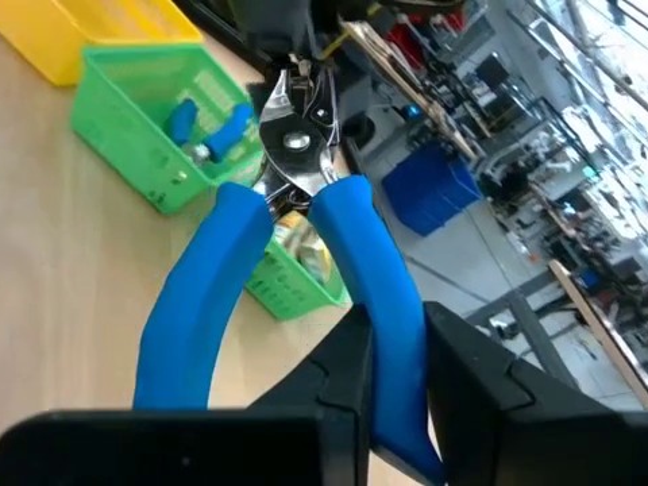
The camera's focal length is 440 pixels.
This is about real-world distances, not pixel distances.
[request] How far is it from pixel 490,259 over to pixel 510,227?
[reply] 43 cm.
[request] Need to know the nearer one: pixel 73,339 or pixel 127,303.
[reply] Pixel 73,339.
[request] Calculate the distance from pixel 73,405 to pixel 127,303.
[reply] 7 cm.
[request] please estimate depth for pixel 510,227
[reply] 471 cm.
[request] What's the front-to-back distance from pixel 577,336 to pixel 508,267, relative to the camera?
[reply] 151 cm.
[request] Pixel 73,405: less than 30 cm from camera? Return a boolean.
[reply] True
